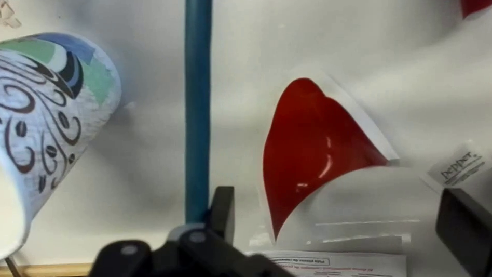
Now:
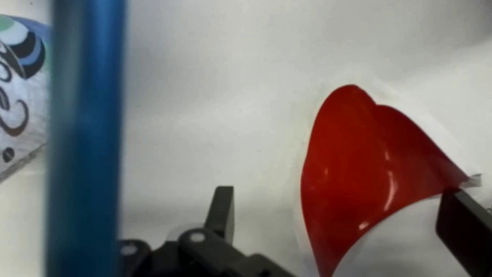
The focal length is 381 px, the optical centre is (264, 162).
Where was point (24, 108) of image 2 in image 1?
[77, 122]
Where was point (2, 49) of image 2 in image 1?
[55, 78]
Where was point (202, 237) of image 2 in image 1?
on the gripper
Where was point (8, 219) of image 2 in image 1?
hidden
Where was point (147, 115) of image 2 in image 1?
[164, 105]
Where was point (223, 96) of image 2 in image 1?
[226, 89]
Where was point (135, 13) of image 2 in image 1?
[148, 23]
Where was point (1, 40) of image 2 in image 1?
[52, 70]
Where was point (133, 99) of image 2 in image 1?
[152, 92]
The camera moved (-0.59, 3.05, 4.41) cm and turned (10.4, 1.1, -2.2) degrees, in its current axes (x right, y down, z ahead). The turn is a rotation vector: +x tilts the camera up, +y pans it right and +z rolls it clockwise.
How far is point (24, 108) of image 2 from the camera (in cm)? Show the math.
In image 1: (77, 122)
Lens distortion: small
Without the rotation = (77, 122) rotated by (-10.4, -1.1, 2.2) degrees = (69, 184)
Shift in y = 184 - 108 = 76 px
Pixels from centre = 184 - 162 = 22 px
Depth = (focal length * move down - pixels from centre * move ahead) / shift = (381 * 3.05 - 22 * 4.41) / 76 = (1162.05 - 97.02) / 76 = 1065.03 / 76 = 14.0 cm
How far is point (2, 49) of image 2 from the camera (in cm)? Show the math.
In image 1: (55, 78)
Lens distortion: small
Without the rotation = (55, 78) rotated by (-10.4, -1.1, 2.2) degrees = (53, 140)
Shift in y = 140 - 49 = 91 px
Pixels from centre = 140 - 162 = -22 px
Depth = (focal length * move down - pixels from centre * move ahead) / shift = (381 * 3.05 - (-22) * 4.41) / 91 = (1162.05 - (-97.02)) / 91 = 1259.07 / 91 = 13.8 cm
